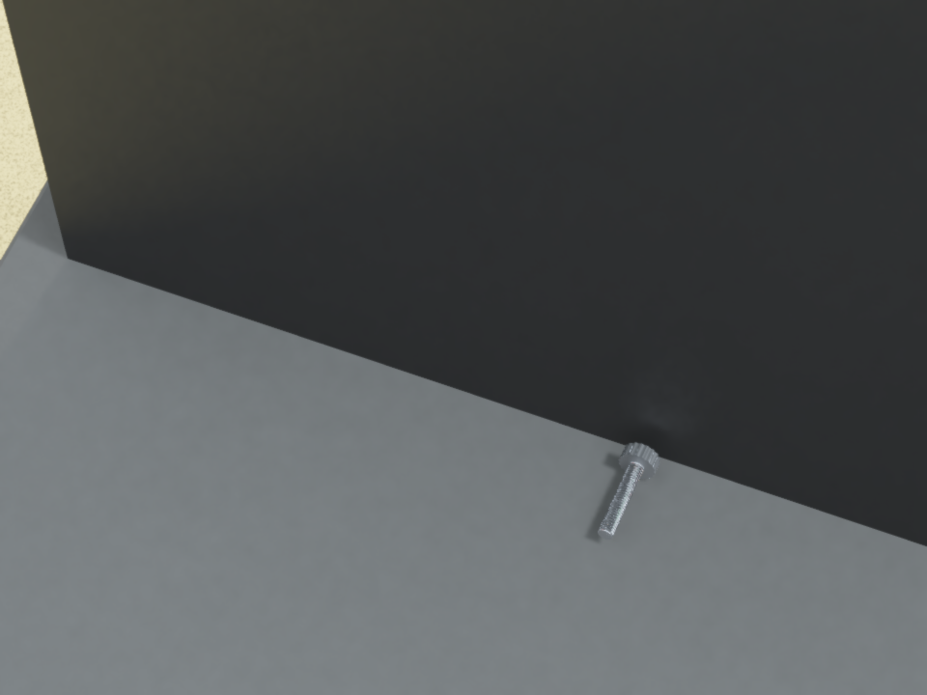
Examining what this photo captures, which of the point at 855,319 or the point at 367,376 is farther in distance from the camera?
the point at 367,376

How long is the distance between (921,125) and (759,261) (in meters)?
0.04

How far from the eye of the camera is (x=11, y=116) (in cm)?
123.9

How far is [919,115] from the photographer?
238 mm

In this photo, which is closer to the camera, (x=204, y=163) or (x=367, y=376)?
(x=204, y=163)

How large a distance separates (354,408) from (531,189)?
0.226 feet

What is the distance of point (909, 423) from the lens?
0.29 metres

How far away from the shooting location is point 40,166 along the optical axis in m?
1.21

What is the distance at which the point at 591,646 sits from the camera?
299mm

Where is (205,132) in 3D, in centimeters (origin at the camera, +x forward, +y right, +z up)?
(30.2, -4.5, 3.8)

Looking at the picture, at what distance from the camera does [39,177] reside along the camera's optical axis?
120.3 centimetres

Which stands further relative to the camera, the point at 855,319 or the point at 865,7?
the point at 855,319

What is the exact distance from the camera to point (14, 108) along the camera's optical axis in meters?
1.24

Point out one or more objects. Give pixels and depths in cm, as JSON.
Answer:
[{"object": "bolt", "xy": [634, 469], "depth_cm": 31.5}]

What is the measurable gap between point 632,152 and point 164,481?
11.2 cm

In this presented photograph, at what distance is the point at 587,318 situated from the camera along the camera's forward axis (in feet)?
0.98

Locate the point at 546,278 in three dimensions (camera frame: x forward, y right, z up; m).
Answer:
(0.296, 0.014, 0.012)
